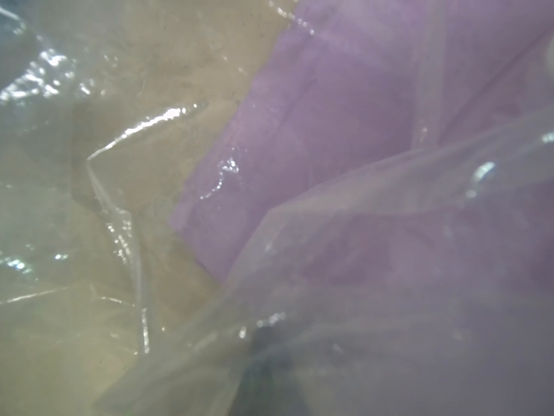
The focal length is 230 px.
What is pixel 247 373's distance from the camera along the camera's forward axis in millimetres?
88

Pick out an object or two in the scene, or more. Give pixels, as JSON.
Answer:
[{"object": "lilac trousers", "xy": [343, 126]}]

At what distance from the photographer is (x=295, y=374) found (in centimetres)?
13.5

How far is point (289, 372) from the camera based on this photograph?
13.4 cm

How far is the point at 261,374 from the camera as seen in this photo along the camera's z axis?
3.27 inches
